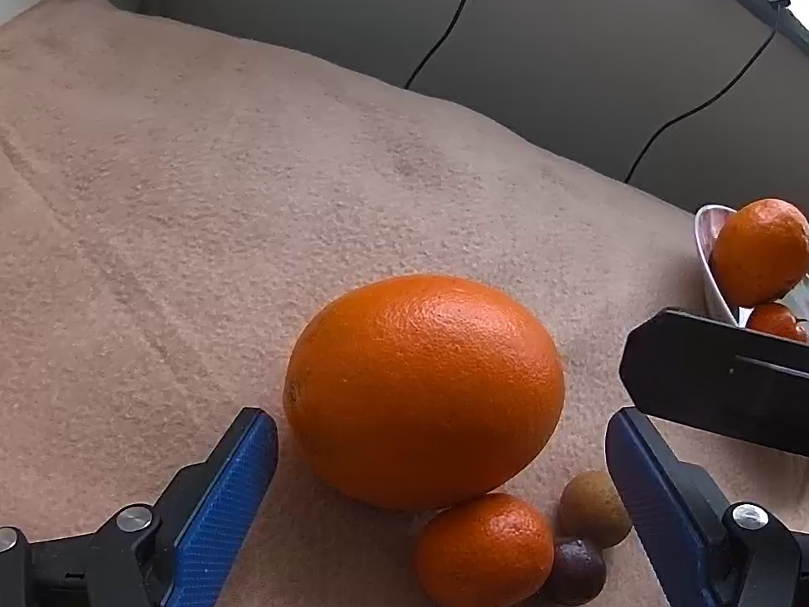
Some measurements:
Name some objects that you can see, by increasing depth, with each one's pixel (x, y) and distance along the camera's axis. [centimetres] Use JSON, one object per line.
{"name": "large orange fruit", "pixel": [409, 392], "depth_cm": 10.9}
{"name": "brown round fruit", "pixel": [578, 575], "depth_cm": 12.6}
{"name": "brown round fruit", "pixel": [591, 507], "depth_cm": 14.6}

